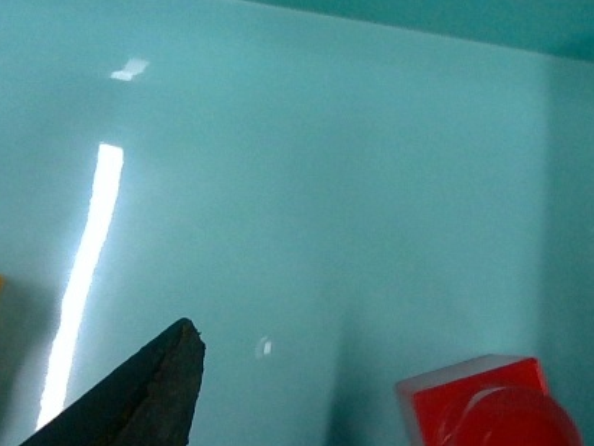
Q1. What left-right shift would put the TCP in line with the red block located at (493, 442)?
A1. 0.012m to the right

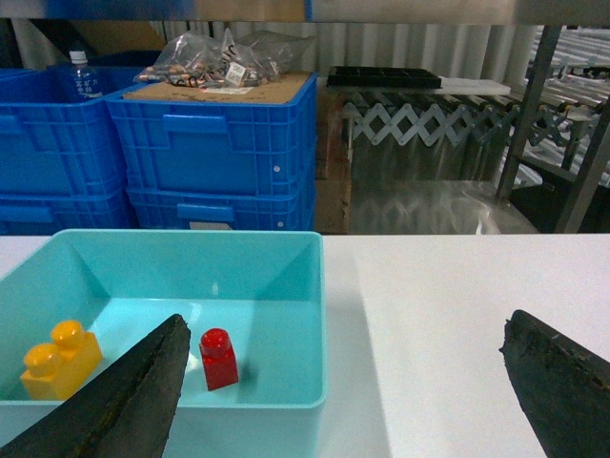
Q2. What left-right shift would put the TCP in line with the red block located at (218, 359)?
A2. 0.097m to the left

